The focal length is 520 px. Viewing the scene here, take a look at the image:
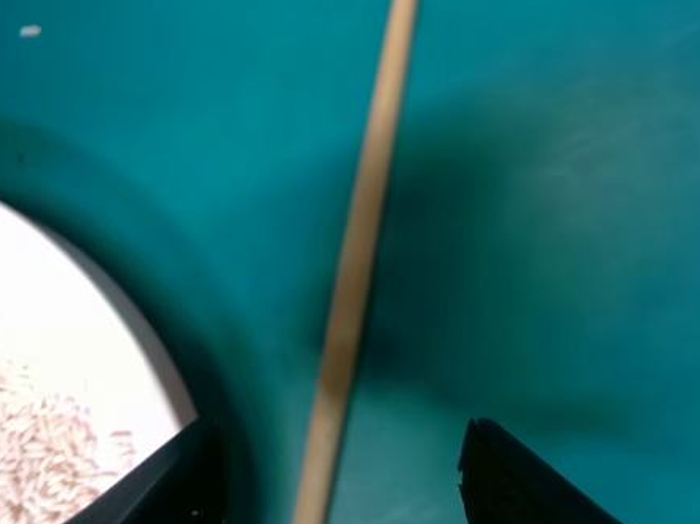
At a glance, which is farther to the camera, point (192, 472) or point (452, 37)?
point (452, 37)

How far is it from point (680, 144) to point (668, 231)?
0.71 inches

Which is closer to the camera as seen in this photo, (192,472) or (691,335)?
(192,472)

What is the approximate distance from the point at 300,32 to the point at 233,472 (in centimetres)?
11.1

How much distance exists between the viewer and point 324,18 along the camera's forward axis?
0.391 ft

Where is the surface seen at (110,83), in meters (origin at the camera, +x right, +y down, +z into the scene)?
(-0.062, -0.047, 0.133)

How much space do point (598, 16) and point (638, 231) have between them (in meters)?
0.045

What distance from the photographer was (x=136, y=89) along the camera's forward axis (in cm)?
13.1

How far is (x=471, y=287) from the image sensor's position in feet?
0.383

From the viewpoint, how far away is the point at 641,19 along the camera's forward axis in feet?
0.344

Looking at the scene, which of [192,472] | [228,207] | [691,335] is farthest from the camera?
[228,207]

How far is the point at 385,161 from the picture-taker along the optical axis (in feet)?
0.390

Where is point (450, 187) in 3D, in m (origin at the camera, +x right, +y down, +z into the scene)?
(0.023, -0.017, 0.116)

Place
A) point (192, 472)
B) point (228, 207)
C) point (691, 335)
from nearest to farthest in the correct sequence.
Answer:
point (192, 472) < point (691, 335) < point (228, 207)

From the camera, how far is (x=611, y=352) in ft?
0.365

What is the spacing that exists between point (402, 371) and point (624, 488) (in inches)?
2.10

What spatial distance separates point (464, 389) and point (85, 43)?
0.130m

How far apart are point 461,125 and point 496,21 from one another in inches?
0.90

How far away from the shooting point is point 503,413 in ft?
0.385

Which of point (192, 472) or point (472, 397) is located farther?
point (472, 397)

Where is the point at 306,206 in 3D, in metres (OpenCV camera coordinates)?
(-0.010, -0.013, 0.124)

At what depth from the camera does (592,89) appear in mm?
108

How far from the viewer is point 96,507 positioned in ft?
0.200
